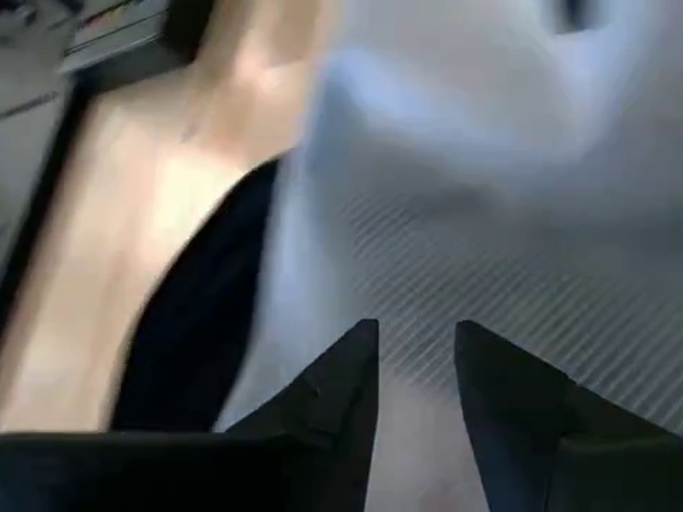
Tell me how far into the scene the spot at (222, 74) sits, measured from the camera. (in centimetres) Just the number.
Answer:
38.0
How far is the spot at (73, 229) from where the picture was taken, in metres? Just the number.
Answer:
0.443
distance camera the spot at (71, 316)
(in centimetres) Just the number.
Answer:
39.7
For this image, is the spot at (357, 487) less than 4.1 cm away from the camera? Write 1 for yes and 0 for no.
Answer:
0
